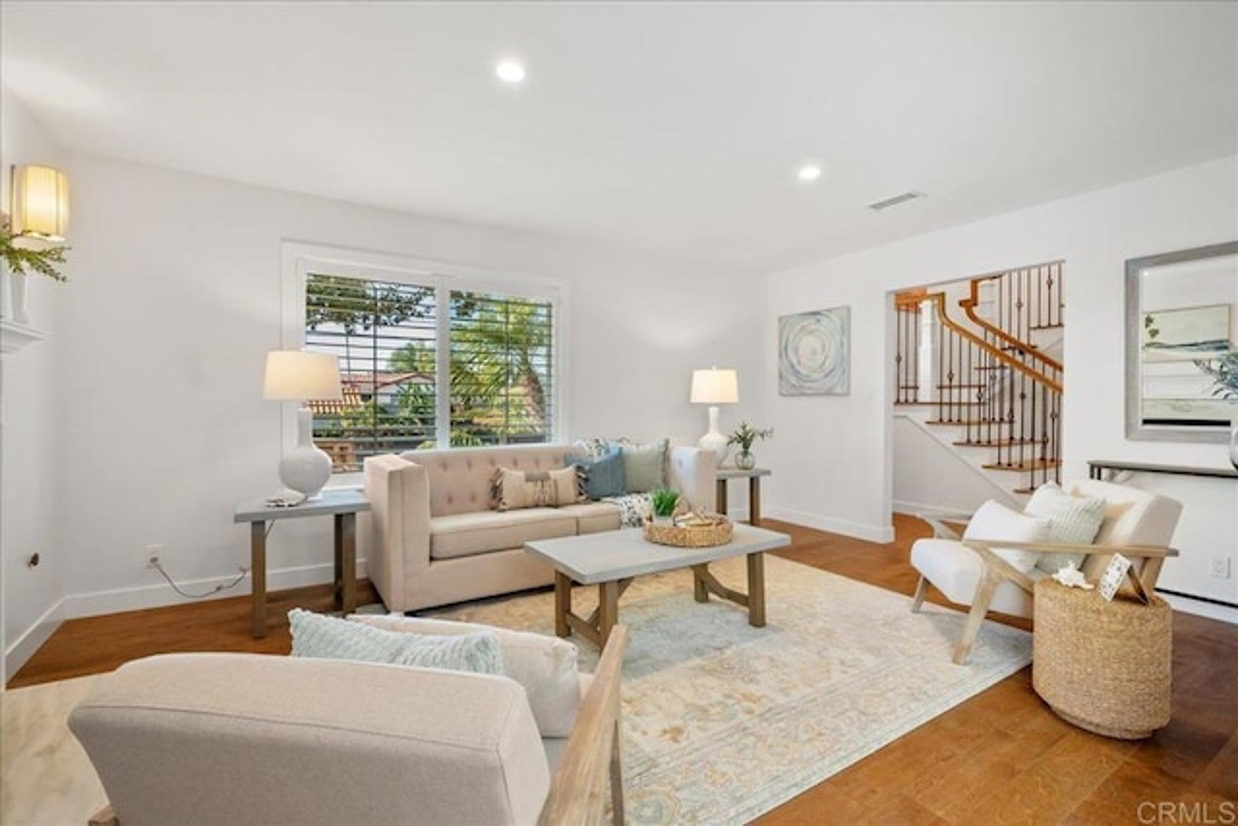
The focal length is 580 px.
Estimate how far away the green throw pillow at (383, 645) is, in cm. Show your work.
Opposite edges: (289, 631), (501, 652)
Actual span ≈ 36.0 cm
Span in the image = √((501 - 289)² + (652 - 631)²) = 213 px
Depth = focal length · actual span / span in the image = 580 · 36.0 / 213 = 98.0 cm
